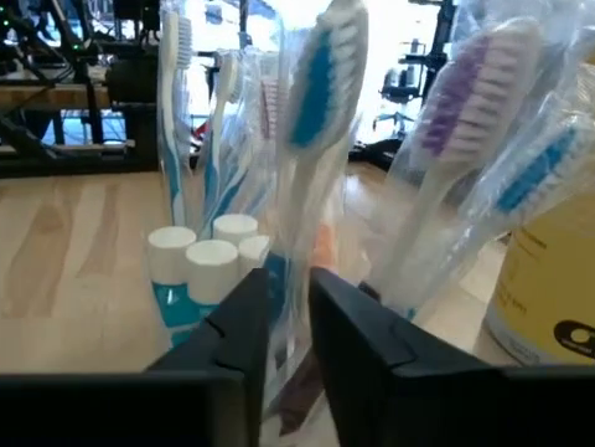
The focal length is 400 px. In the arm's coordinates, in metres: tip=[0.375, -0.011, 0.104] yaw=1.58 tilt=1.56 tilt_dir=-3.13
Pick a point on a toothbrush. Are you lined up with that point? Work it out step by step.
Toothbrush: pixel (486, 80)
Spot straight below the gripper: (295, 288)
Gap right in the picture: about 0.038 m
Gap up in the picture: about -0.005 m (measured parallel to the ground, though from here the point appears above the landing spot)
Picture right, in the arm's axes = (cos(yaw), sin(yaw)) = (cos(1.58), sin(1.58)) = (-0.009, 1.000)
Picture up, in the arm's axes = (-sin(yaw), cos(yaw)) = (-1.000, -0.009)
Move = gap right * picture right + gap up * picture up = 0.038 * (-0.009, 1.000) + (-0.005) * (-1.000, -0.009) = (0.005, 0.038) m
New position = tip + move = (0.375, -0.011) + (0.005, 0.038) = (0.380, 0.027) m
Distance to move = sqrt(0.005^2 + 0.038^2) = 0.038 m
Lined up (within 0.02 m)? 0.038 >= 0.02, so no
